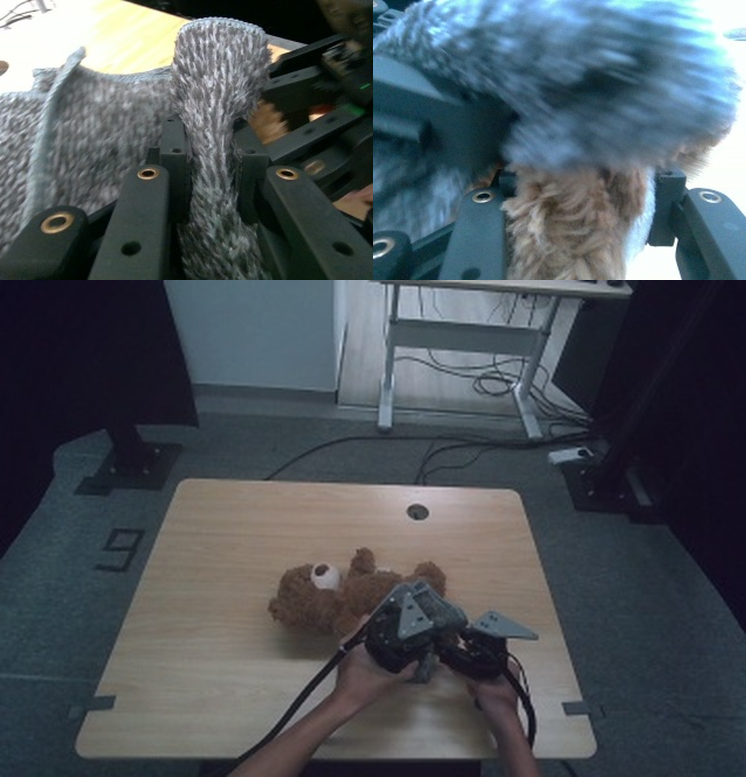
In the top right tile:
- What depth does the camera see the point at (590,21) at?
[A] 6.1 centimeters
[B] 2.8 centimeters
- A
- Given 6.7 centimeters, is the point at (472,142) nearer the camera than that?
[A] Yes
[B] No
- B
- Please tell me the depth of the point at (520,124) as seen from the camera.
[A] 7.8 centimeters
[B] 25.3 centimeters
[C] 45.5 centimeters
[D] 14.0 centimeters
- A
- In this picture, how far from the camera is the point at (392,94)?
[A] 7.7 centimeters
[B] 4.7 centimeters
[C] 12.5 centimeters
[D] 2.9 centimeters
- A
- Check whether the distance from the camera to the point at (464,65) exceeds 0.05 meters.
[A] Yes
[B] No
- A
